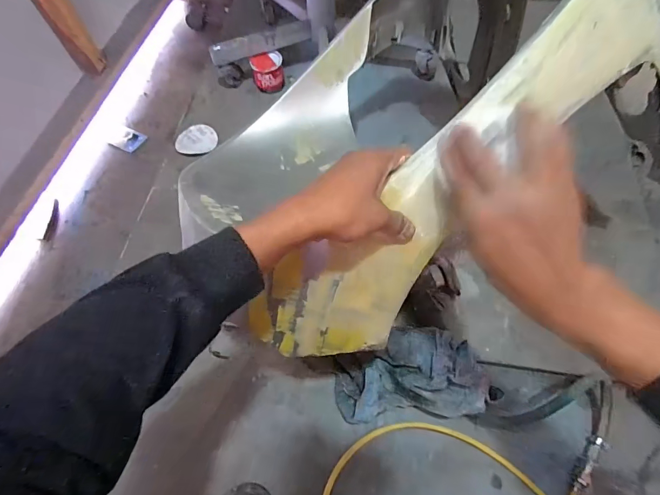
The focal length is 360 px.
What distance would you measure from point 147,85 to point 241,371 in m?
0.837

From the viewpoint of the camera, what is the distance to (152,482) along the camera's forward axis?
1.708 feet

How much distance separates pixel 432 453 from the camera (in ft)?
1.779

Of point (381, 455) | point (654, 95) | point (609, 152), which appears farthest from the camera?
point (609, 152)

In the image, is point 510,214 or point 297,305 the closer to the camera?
point 510,214

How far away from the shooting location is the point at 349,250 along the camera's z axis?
0.341 m

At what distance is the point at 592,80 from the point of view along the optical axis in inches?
13.51

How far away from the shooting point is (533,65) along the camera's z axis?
0.316 meters

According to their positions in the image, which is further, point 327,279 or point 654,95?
point 654,95

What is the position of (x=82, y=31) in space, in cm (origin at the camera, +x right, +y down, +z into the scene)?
(-53.9, -47.1, 77.9)

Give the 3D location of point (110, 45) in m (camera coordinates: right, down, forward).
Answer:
(-0.509, -0.469, 0.831)

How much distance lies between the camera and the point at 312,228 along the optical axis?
26.6 cm

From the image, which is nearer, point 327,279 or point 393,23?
point 327,279

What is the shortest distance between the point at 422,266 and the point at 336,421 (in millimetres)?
334

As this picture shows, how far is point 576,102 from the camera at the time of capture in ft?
1.137

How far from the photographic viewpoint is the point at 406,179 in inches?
13.05

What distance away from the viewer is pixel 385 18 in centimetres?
59.8

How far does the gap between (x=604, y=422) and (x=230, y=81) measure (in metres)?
0.997

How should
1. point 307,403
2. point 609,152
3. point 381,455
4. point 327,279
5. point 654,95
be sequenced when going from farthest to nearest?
point 609,152, point 307,403, point 381,455, point 654,95, point 327,279

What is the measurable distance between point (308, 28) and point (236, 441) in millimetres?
869

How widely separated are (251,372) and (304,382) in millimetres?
91

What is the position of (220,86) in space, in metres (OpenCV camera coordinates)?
(-0.279, -0.408, 0.909)

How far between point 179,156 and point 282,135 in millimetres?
372
